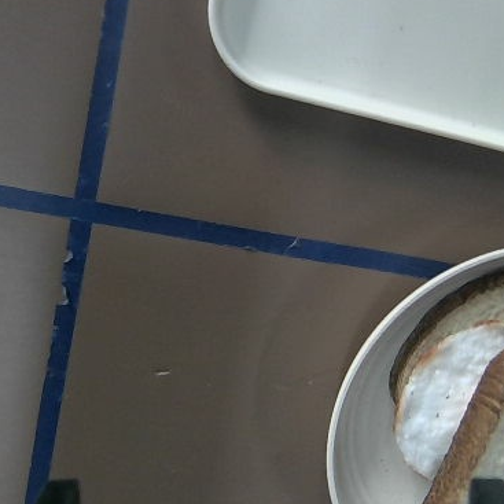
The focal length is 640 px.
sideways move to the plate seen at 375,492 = 0.069 metres to the right
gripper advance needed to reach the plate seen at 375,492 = 0.169 metres
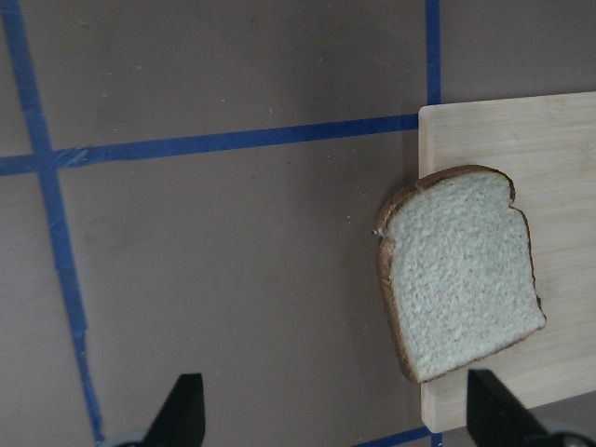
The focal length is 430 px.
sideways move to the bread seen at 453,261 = 0.088 metres to the right
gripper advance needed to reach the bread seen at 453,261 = 0.125 metres
